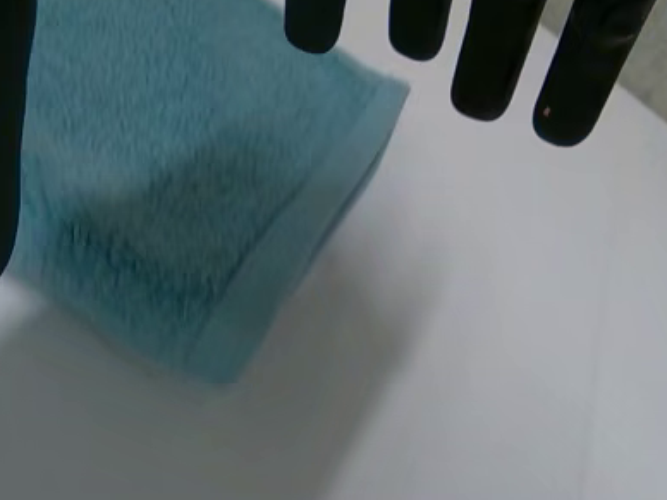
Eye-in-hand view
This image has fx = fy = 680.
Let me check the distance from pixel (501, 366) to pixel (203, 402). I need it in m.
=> 0.122m
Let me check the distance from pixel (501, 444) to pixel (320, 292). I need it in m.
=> 0.079m
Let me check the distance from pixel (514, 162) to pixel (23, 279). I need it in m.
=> 0.275m
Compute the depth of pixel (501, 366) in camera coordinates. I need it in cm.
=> 25.4cm
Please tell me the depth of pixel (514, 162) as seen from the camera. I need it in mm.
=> 373mm
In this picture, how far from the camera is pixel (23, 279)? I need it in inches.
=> 6.8in
